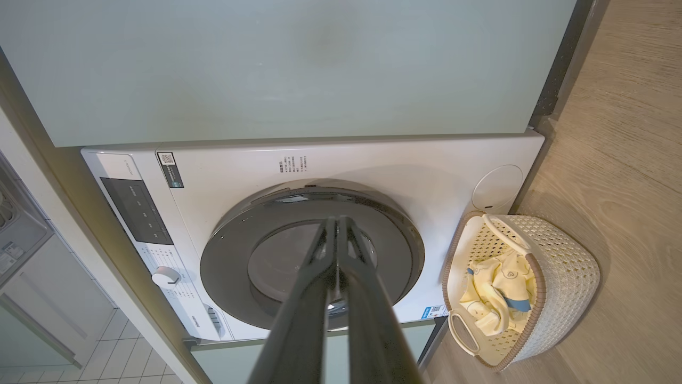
Quick one: how much further out is pixel (482, 293) than pixel (128, 142)? Measure in centimeters. Leave out the unit.
12.2

Please tell me the depth of pixel (437, 128) as seen from the camera. Measure in centimeters. Leave out the unit.
42.4

how far apart pixel (482, 293) and pixel (360, 180)
Measure in centimeters. Leave out the unit.
31.4

From where this photo was taken, how far away is pixel (222, 246)? Measure in centimeters. Leave out the unit.
47.9

which is nearer, pixel (440, 213) or pixel (154, 138)
pixel (154, 138)

Estimate the camera's range to pixel (360, 180). Measure in centimeters. Leave out the unit.
45.8

